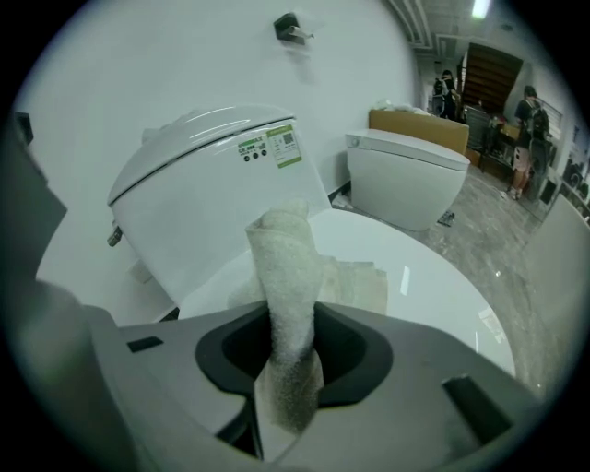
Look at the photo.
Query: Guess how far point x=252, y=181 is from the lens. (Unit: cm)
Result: 24.0 cm.
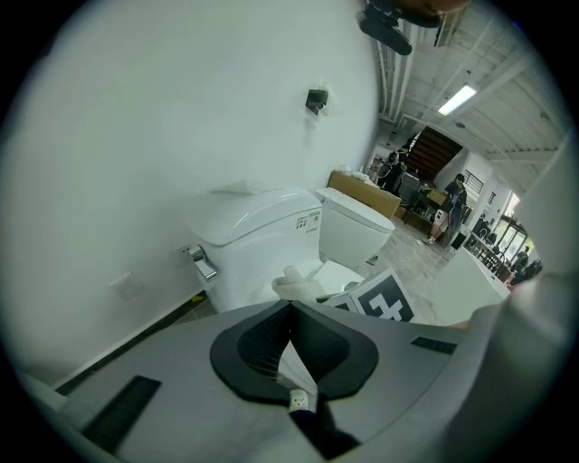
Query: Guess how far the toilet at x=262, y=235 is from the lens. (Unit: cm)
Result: 28.3 cm.
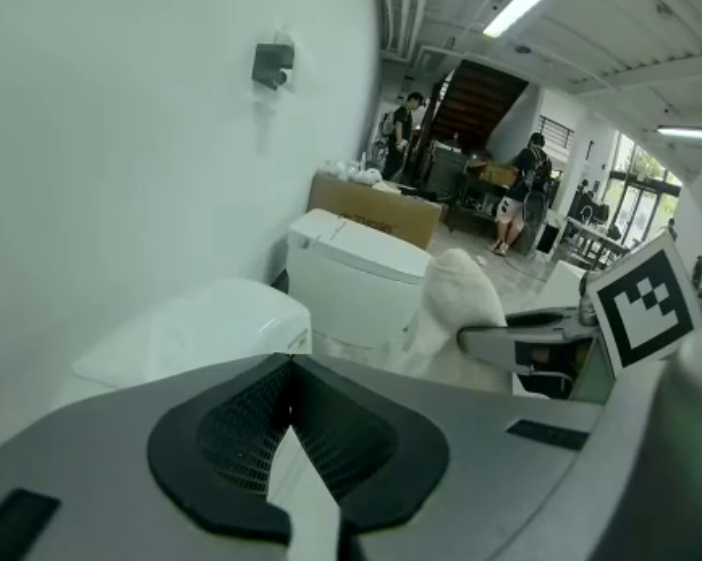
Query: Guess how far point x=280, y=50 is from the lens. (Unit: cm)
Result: 44.5 cm.
